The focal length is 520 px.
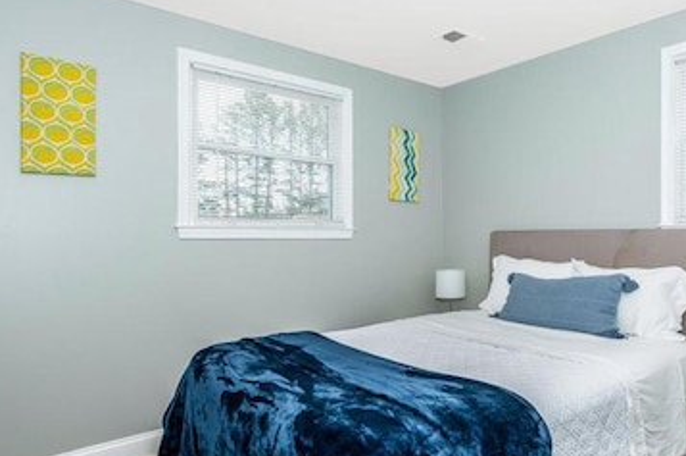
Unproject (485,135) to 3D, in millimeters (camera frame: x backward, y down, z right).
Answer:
(-4103, -759, 1194)

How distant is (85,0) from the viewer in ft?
10.4

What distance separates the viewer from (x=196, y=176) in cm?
347

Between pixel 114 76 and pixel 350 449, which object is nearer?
pixel 350 449

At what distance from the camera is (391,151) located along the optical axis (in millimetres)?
4229

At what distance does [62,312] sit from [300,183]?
5.32 ft

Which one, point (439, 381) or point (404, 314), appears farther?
point (404, 314)

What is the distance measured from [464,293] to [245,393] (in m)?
2.41

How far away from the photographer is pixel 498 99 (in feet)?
13.1

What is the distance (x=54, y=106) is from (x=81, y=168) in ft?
1.08

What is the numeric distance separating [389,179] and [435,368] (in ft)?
7.47

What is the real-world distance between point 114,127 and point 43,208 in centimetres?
56

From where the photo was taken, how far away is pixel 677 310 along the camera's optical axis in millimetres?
2523

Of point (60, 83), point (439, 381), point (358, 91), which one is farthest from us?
point (358, 91)

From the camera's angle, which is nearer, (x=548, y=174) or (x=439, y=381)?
(x=439, y=381)

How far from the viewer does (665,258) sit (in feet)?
8.88

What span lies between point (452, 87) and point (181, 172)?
237 cm

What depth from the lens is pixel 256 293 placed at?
11.9ft

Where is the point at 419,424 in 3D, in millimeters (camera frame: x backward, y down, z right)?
(-1525, 589, 242)

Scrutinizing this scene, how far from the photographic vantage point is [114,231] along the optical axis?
320 cm

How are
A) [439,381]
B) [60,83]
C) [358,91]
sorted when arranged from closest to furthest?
1. [439,381]
2. [60,83]
3. [358,91]

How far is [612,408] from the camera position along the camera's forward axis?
1.87 m

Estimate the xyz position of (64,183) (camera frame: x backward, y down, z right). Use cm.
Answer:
(-308, -23, -141)
